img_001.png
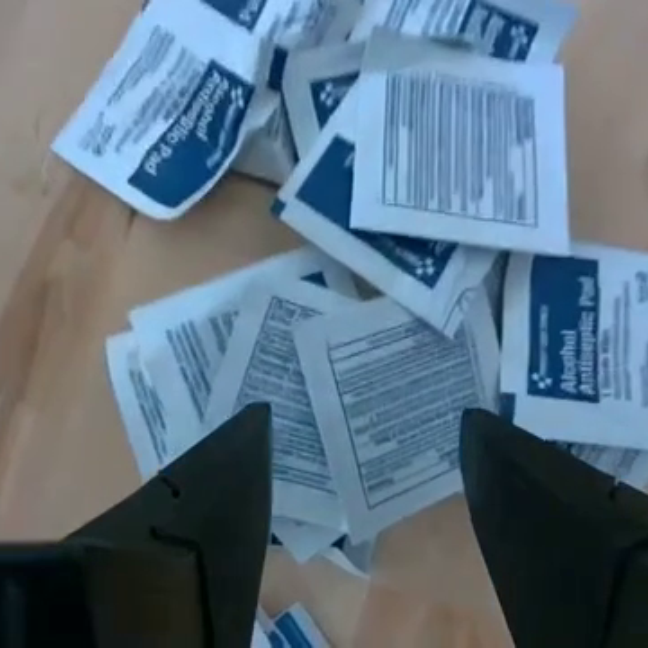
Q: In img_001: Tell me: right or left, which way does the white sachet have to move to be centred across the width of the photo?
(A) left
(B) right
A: A
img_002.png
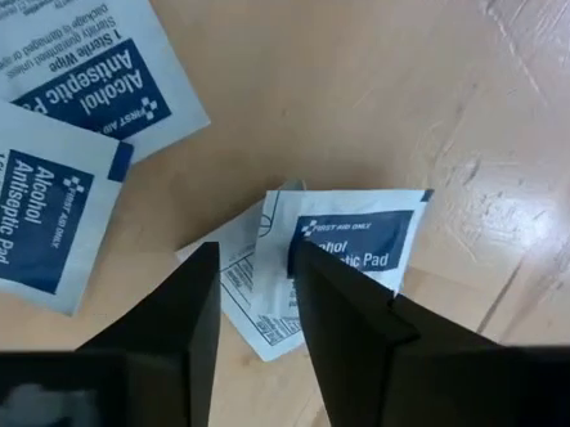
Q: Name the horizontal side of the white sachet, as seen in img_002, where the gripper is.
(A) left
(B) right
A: B
